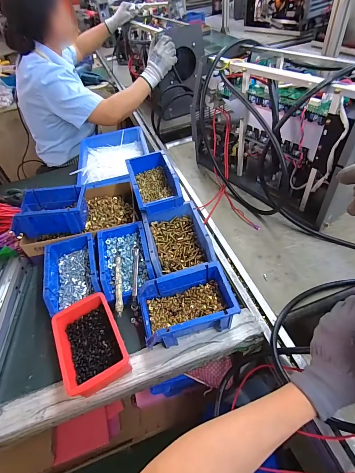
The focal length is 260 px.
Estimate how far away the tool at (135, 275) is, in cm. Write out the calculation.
Opposite edges: (136, 246), (133, 311)
Real span across the line of sight ≈ 12.9 cm
Span in the image = √((136 - 133)² + (311 - 246)²) = 65 px
Distance from the camera = focal length × real span / span in the image = 260 × 12.9 / 65 = 51.6 cm
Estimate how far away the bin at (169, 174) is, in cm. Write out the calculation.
Opposite edges: (147, 154), (163, 211)
Real span across the line of sight ≈ 13.9 cm
Span in the image = √((163 - 147)² + (211 - 154)²) = 59 px
Distance from the camera = focal length × real span / span in the image = 260 × 13.9 / 59 = 61.3 cm
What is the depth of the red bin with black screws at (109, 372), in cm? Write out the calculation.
Opposite edges: (70, 306), (103, 388)
Real span across the line of sight ≈ 15.3 cm
Span in the image = √((103 - 70)² + (388 - 306)²) = 88 px
Distance from the camera = focal length × real span / span in the image = 260 × 15.3 / 88 = 45.2 cm
